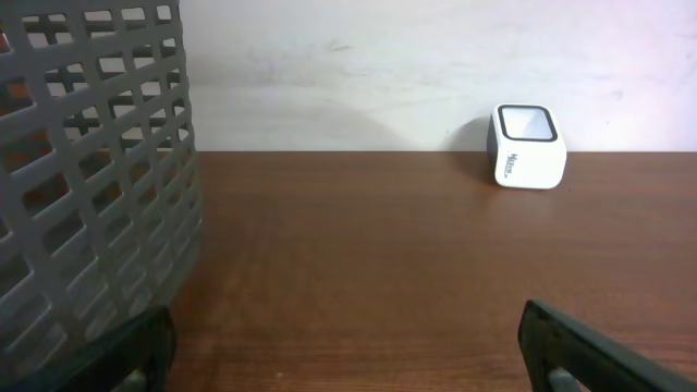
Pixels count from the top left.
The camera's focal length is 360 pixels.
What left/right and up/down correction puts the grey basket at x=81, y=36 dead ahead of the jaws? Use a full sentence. The sideways and vertical offset from the gripper's axis to the grey basket at x=81, y=36 is 13.9 cm to the left and 6.7 cm up.
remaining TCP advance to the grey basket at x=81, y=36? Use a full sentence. Only counting the approach direction, the grey basket at x=81, y=36 is forward of the fingertip plane by 12.9 cm.
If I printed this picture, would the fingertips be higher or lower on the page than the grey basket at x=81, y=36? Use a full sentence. The fingertips are lower in the picture.
